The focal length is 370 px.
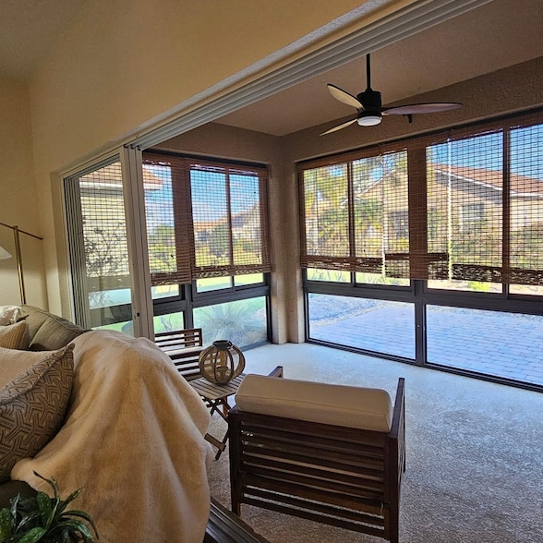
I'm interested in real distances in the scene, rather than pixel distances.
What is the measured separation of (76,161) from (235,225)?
1.95 metres

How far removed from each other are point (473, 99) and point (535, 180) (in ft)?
2.93

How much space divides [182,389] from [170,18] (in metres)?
1.75

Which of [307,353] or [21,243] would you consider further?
[307,353]

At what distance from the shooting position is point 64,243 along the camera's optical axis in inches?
134

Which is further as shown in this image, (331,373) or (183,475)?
(331,373)

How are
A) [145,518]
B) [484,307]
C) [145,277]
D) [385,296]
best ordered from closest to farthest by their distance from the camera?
[145,518] < [145,277] < [484,307] < [385,296]

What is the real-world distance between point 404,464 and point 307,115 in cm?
348

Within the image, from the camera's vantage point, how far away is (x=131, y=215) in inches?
97.8

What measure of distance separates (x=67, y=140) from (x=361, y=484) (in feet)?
10.3

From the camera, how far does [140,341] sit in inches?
63.9

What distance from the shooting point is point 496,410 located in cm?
292

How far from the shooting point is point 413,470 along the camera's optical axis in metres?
2.24

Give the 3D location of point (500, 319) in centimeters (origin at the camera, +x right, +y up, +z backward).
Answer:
(218, -46, -347)

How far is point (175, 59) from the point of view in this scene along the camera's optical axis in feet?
5.85

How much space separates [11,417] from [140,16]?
202 centimetres

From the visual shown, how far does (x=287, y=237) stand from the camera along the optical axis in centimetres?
496

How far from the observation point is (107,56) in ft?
7.66

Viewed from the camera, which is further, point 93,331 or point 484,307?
point 484,307

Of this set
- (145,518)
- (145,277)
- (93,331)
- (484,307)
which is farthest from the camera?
(484,307)

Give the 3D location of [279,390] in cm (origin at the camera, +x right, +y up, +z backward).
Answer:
(4, -54, -168)

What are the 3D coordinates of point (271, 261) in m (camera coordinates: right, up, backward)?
(0.01, 0.13, -4.90)

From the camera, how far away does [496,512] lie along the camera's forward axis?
1.87 meters
